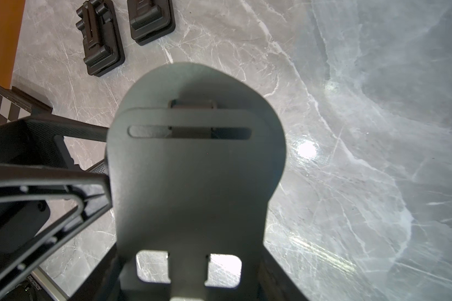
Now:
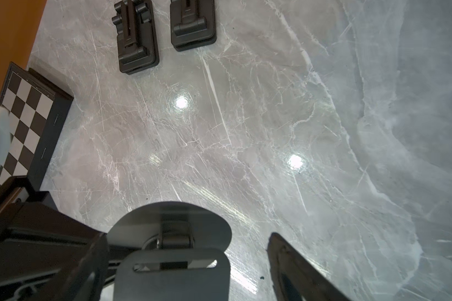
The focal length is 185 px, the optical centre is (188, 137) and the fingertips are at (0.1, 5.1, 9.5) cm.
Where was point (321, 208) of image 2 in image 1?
[298, 185]
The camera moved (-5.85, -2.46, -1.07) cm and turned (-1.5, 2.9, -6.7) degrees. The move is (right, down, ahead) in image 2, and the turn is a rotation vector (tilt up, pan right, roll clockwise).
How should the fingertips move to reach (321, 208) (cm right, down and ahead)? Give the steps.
Match in image 1: (298, 185)
Lens distortion: small
Without the rotation = (298, 185) rotated by (1.5, -2.9, 6.7) degrees = (279, 190)
Disparity in x = 279 - 321 = -42 px
Pixels from centre = 279 - 188 = 91 px
Depth = (focal length × move right - pixels from centre × move ahead) / disparity = (185 × (-5.85) - 91 × (-1.07)) / (-42) = (-1082.25 - (-97.37)) / (-42) = -984.88 / (-42) = 23.4 cm
Right of the camera ≈ 17.0 cm
Down from the camera ≈ 8.4 cm
From the fingertips = (right, down, depth) - fingertips = (17.0, 8.4, 23.4) - (0.1, 5.1, 9.5) = (16.9, 3.3, 13.9) cm
Would closing now pinch that exact spot? no
